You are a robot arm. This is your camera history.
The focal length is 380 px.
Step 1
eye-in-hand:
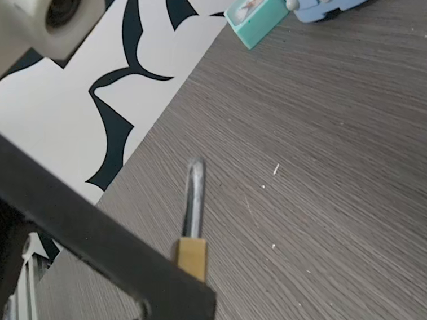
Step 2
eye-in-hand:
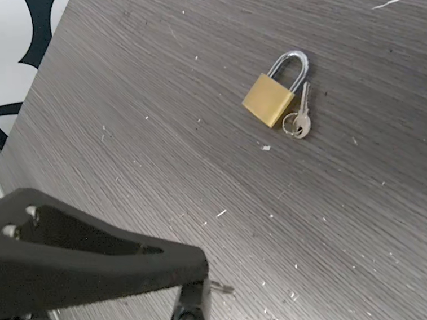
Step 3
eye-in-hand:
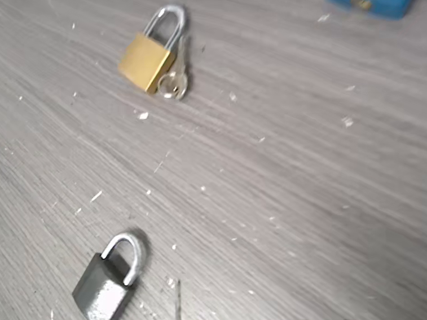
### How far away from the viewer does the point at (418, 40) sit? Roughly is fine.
Looks like 0.17m.

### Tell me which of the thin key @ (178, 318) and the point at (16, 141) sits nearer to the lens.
It looks like the thin key @ (178, 318) is nearer.

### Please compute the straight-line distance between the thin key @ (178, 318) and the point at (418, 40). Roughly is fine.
0.16m or so.

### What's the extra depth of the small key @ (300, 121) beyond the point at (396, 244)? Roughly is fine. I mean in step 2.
Roughly 0.05m.

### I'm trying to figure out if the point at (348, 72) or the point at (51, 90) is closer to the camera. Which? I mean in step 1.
Looks like the point at (348, 72).

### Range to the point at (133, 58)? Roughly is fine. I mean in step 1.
The camera is 0.56m from the point at (133, 58).

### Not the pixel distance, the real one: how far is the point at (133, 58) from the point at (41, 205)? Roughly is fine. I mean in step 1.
Approximately 0.52m.

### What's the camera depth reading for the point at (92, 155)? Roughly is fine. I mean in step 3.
Approximately 0.25m.

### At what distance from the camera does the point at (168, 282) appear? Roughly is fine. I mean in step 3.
About 0.20m from the camera.

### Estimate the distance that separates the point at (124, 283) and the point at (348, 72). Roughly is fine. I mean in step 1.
Estimated: 0.31m.

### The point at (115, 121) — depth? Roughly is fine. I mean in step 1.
I'd estimate 0.58m.

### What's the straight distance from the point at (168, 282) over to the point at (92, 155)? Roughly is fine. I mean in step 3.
I get 0.10m.

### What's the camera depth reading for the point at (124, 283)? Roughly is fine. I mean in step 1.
I'd estimate 0.08m.

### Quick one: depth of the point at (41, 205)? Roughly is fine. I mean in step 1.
Somewhere near 0.07m.

